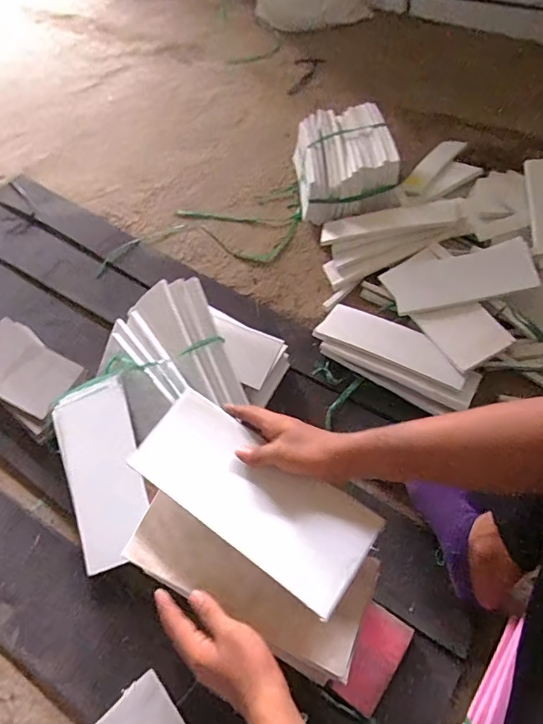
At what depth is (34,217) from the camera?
1178 mm

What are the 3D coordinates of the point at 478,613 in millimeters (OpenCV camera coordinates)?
(290, 353, 651)

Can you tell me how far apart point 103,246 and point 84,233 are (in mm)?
71

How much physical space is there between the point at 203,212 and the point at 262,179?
0.606ft

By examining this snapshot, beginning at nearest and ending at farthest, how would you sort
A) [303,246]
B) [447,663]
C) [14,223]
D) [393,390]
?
[447,663] → [393,390] → [303,246] → [14,223]

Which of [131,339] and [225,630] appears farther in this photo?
[131,339]

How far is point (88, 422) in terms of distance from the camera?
0.800 metres

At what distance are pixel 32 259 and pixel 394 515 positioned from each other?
38.78 inches

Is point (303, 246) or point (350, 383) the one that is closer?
point (350, 383)

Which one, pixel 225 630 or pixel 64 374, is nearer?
pixel 225 630

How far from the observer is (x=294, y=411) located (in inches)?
34.86

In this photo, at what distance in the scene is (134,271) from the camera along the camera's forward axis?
1066 mm

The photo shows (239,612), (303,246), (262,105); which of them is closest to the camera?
(239,612)

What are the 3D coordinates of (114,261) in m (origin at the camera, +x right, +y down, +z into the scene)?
(-0.368, -0.235, 1.090)

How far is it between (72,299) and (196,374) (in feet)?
1.477

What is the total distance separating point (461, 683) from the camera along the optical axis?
62.7 centimetres

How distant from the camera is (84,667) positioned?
0.673m

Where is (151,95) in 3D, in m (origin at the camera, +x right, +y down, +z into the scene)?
(-0.383, -0.851, 1.482)

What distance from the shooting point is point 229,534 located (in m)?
0.515

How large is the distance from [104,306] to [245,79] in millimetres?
866

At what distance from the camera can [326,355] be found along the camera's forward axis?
898 mm

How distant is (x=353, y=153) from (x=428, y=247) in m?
0.282

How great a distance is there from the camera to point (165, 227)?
1.146 m
